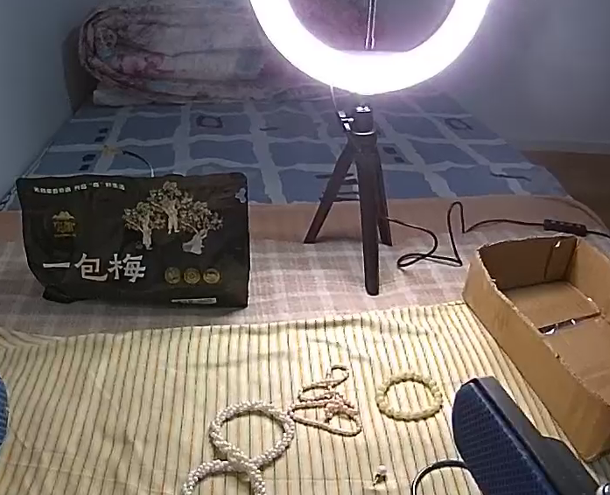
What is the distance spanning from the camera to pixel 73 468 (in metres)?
0.366

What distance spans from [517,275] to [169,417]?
417 millimetres

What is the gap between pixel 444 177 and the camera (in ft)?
3.118

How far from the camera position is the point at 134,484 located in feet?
1.191

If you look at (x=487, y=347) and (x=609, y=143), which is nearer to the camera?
(x=487, y=347)

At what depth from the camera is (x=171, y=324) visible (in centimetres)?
53.7

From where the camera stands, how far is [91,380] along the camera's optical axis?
448 millimetres

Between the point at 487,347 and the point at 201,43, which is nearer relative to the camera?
the point at 487,347

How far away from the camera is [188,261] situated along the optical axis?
1.756ft

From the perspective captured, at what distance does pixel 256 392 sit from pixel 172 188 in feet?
0.678

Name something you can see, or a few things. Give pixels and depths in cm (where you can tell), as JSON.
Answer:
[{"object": "white pearl necklace", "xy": [237, 463]}, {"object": "black snack bag", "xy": [136, 240], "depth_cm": 52.6}, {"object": "tripod", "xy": [365, 160], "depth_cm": 59.0}, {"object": "small bead strand", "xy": [326, 402]}, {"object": "pale bead bracelet", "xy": [412, 395]}, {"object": "open cardboard box", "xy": [587, 345], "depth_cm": 52.1}]

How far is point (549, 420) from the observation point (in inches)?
17.22

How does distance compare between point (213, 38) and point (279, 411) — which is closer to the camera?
point (279, 411)

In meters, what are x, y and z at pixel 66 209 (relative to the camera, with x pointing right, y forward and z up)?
(-0.238, 0.506, 0.038)

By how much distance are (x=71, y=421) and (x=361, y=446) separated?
239 millimetres

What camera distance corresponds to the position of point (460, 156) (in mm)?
1057

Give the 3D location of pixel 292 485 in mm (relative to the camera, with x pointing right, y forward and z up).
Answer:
(-5, 379, -179)

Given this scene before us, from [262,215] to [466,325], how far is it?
0.329 meters
